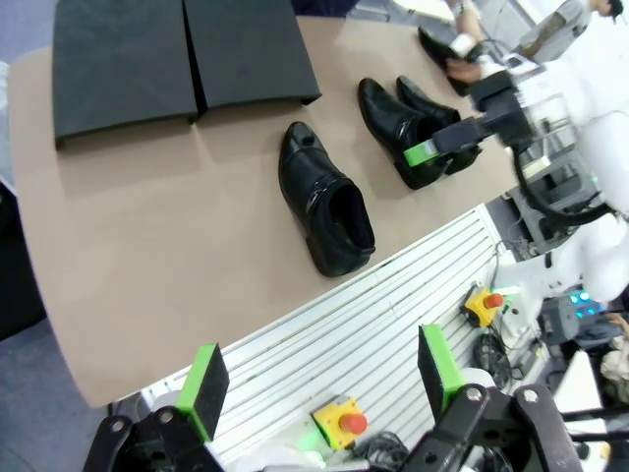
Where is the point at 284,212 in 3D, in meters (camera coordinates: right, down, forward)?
(-0.052, -0.046, 0.564)

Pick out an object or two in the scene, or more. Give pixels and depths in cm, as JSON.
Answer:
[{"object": "white slatted panel", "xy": [393, 314], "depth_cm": 76.9}, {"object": "stand", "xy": [182, 60], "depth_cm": 46.4}]

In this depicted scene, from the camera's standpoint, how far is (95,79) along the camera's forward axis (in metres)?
0.39

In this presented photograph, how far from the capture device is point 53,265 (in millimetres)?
379

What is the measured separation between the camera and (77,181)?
422mm

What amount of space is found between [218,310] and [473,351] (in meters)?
0.69

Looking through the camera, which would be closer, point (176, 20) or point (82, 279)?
point (82, 279)

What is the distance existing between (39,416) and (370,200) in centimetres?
133.0

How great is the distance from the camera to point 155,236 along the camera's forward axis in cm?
45.8

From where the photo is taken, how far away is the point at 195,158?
0.52 metres

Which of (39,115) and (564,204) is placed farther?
(564,204)

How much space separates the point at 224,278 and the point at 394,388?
45.9 centimetres

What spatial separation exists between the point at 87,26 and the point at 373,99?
1.857 ft

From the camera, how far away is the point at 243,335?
18.68 inches

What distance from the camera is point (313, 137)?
59.0 cm

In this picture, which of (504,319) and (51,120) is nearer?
(51,120)

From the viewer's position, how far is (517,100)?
35.6cm

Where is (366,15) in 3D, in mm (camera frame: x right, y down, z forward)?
(358, -1657, 2226)
